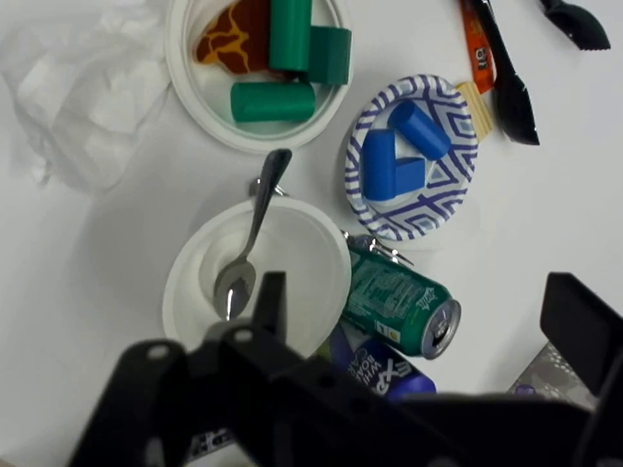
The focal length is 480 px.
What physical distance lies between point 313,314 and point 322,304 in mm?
11

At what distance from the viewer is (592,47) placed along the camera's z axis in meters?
0.534

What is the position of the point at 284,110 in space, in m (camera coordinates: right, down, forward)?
(-0.021, -0.095, 0.369)

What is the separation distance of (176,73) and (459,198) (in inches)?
11.25

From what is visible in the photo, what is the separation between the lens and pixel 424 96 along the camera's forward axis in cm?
43.9

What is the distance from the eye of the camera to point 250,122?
0.367 metres

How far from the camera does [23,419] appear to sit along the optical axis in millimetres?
366

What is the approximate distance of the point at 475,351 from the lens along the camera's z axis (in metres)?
0.621

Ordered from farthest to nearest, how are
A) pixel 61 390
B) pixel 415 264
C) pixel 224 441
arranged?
pixel 415 264 → pixel 224 441 → pixel 61 390

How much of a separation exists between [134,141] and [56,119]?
7.6 cm

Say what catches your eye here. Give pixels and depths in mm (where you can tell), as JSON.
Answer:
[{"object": "green can", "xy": [395, 298], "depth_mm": 361}, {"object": "crumpled tissue", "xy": [87, 104], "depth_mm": 302}, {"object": "spray bottle", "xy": [388, 372], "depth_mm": 353}, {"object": "fork", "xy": [379, 246]}, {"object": "shallow white dish", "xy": [210, 106], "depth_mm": 365}, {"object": "silver spoon", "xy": [261, 205], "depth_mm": 330}]

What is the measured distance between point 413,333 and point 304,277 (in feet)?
0.325

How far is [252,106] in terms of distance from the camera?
1.173 feet

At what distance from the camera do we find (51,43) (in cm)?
28.5

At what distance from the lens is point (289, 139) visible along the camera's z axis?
389mm

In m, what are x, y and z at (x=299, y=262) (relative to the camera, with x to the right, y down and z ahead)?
(-0.010, 0.024, 0.390)

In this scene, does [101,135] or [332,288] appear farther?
[332,288]

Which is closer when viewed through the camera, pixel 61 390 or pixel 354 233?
pixel 61 390
